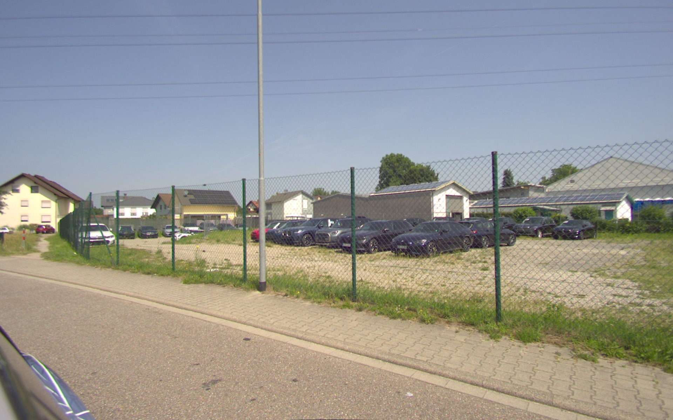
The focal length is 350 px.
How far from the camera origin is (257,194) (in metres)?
6.28

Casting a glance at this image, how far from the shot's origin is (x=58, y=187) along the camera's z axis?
2629 inches

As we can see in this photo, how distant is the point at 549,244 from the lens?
20.8m

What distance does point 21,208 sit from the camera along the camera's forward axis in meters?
65.9

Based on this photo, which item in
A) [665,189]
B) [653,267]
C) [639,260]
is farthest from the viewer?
[665,189]

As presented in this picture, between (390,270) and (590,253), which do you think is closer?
(390,270)

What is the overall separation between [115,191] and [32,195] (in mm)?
76577

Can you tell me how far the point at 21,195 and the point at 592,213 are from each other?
87982mm

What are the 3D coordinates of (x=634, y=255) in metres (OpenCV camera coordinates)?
(11.92, 1.79, 13.73)

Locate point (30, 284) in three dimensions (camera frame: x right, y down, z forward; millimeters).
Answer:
(-6920, 1693, 8044)

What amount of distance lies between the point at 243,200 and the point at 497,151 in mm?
4607

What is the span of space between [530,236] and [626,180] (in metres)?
44.9

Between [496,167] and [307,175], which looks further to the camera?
[307,175]

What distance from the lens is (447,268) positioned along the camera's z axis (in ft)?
39.3

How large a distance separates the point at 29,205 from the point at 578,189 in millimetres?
100572

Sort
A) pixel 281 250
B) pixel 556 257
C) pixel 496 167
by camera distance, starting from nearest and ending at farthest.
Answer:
1. pixel 496 167
2. pixel 556 257
3. pixel 281 250

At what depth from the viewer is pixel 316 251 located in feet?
59.7

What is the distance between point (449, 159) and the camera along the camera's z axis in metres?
4.56

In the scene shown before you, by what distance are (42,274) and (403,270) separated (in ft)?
33.7

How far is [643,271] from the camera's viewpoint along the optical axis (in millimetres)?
10413

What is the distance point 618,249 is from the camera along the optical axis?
54.9 feet

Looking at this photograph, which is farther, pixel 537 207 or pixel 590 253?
pixel 537 207

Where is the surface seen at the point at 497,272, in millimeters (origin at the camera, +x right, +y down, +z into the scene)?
(5111, 1911, 10760)
